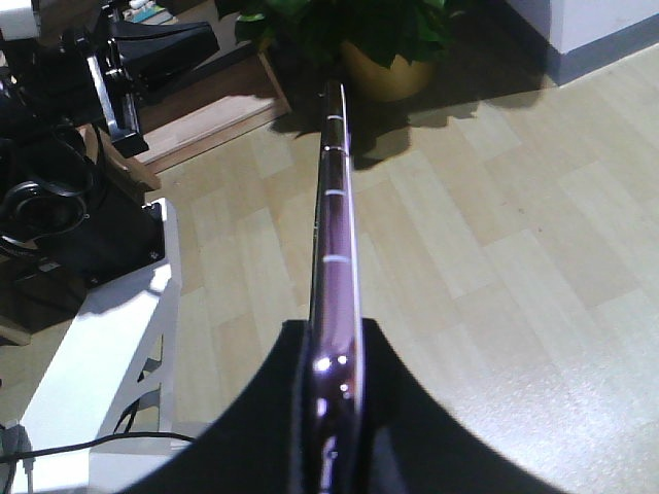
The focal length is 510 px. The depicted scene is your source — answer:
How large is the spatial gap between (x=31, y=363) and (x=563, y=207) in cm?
156.0

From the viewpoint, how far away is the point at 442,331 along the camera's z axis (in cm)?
121.6

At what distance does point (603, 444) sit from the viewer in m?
1.003

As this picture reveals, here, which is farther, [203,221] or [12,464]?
[203,221]

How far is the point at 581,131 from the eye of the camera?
1408mm

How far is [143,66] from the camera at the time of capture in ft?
1.267

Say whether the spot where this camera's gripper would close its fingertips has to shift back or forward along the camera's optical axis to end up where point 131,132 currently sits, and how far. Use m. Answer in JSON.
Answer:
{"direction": "forward", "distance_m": 0.246}

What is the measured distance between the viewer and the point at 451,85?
1.639 meters

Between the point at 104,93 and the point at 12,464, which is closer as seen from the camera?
the point at 104,93

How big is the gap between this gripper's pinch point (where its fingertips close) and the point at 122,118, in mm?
317

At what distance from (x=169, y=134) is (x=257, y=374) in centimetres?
185.7

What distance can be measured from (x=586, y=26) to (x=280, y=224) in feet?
3.258

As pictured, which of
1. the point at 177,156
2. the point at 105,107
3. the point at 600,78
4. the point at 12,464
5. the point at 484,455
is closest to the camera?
the point at 484,455

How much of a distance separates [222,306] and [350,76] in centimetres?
83.7

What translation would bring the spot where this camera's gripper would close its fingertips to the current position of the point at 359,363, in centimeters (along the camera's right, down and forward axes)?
(0.4, -0.7, -3.0)

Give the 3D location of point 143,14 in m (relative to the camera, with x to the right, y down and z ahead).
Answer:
(-0.552, -0.629, 1.475)

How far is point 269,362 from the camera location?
3.72 inches

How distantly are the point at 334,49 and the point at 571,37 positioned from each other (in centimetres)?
64.0

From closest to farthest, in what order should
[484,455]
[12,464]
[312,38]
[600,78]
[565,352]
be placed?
[484,455] < [12,464] < [565,352] < [312,38] < [600,78]

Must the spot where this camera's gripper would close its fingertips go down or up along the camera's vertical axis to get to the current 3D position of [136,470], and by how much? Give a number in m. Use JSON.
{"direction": "down", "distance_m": 0.184}

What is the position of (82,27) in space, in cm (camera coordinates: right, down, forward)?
(-18.3, -15.0, 37.1)

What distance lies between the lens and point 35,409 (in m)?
0.478

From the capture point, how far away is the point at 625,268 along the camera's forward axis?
117.3 centimetres

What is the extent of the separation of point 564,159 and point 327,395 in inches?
56.97

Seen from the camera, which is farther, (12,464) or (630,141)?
(630,141)

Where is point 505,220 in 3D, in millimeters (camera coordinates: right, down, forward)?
(438, -32, 1327)

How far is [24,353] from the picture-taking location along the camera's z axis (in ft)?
5.088
